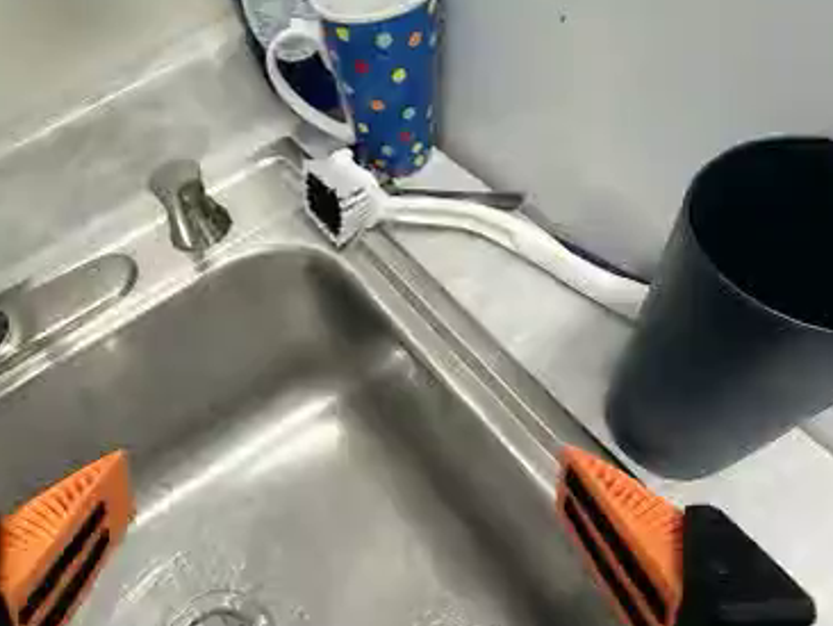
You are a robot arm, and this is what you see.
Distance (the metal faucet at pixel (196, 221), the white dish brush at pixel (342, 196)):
5 inches.
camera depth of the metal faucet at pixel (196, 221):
17 inches.
